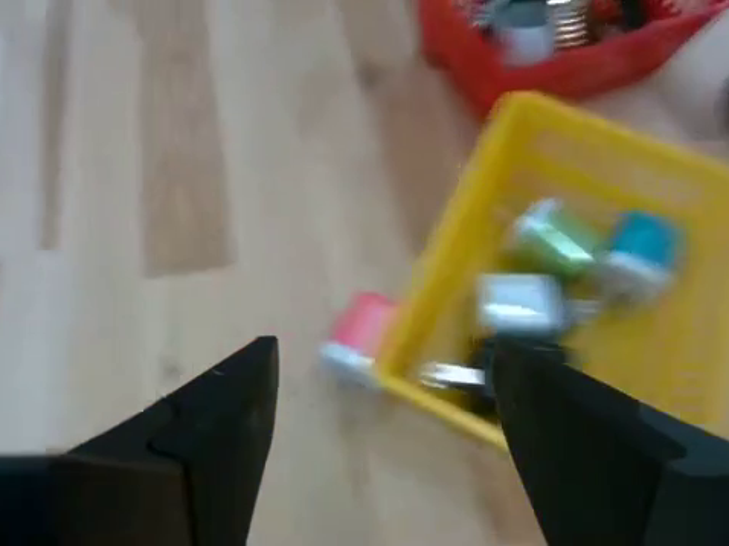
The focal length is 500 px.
How much reach is still needed along the approach axis to get level with the pink charger @ (357, 336)? approximately 9.0 centimeters
Gripper pointing at the pink charger @ (357, 336) with under 2 centimeters of offset from its axis? Return a boolean. false
